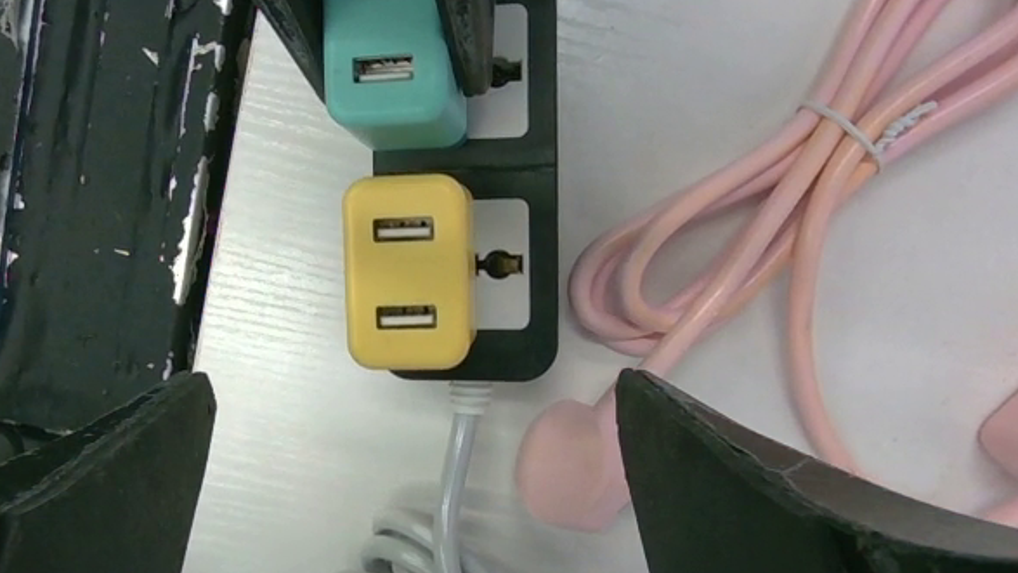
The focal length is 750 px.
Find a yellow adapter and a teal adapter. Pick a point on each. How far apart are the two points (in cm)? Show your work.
Yellow adapter: at (408, 210), depth ≈ 15.3 cm
Teal adapter: at (392, 96), depth ≈ 15.0 cm
Gap across the image ≈ 2.3 cm
Depth gap = 15.3 - 15.0 = 0.3 cm
Distance = √(gap across the image² + depth gap²) = √(2.3² + 0.3²) = 2.3 cm
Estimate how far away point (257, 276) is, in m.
0.24
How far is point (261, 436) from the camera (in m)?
0.24
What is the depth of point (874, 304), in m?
0.23
